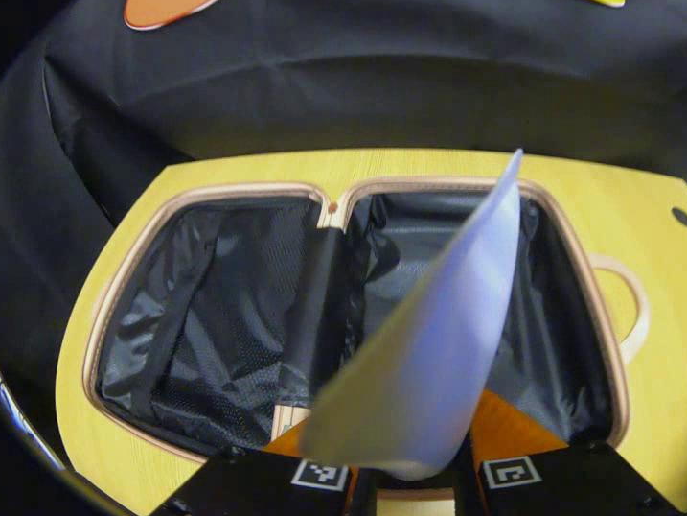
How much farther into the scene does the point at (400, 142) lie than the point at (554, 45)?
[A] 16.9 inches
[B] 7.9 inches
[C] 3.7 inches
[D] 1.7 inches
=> B
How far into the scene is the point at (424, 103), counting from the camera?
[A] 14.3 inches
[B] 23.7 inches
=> A
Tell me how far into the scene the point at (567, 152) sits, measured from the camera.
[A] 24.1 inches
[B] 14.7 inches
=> B
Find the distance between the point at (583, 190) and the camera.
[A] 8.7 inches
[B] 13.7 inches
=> B
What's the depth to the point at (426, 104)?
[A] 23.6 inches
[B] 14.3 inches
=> B
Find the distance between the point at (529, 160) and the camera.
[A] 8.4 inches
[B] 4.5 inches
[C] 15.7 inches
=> C
